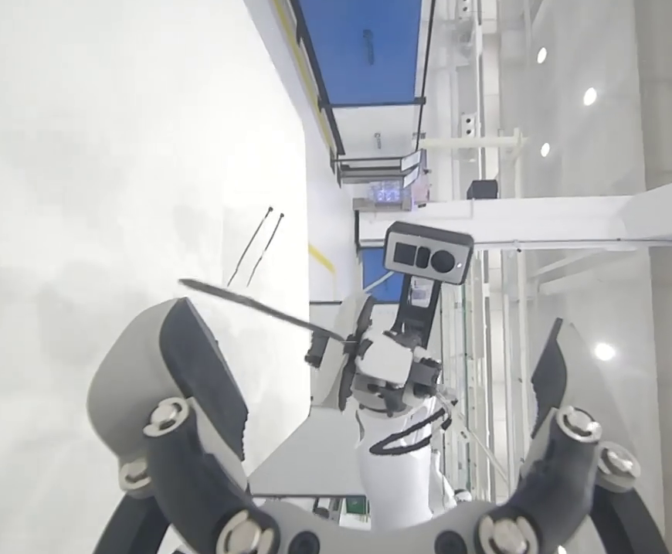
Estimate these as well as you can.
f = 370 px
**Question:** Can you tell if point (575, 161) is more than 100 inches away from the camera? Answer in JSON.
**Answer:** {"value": true}

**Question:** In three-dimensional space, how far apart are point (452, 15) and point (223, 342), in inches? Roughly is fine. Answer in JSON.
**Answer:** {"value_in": 239}

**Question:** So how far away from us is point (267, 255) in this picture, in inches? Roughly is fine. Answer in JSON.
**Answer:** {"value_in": 21}

